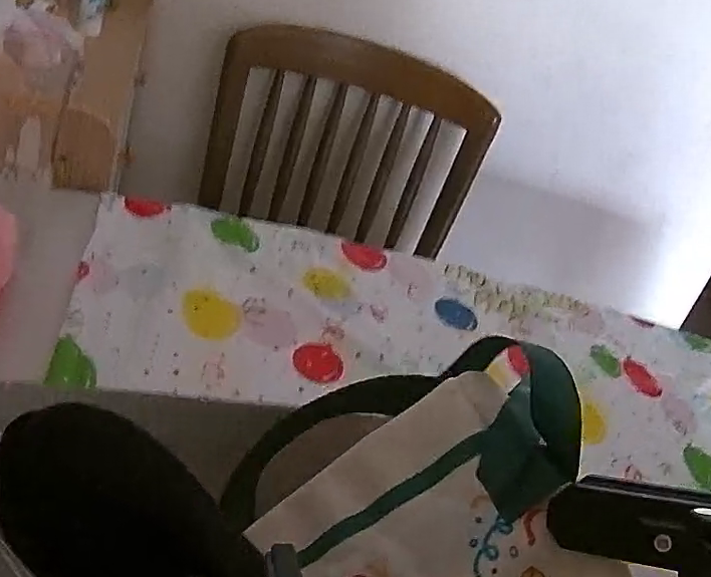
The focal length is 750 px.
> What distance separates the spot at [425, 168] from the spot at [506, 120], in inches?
roughly 7.9 inches
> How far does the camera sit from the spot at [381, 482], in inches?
roughly 7.8 inches
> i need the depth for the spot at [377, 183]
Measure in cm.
roughly 128.0 centimetres
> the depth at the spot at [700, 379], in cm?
roughly 67.7 centimetres
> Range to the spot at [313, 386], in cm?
roughly 48.0 centimetres
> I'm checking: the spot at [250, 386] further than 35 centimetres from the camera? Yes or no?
yes
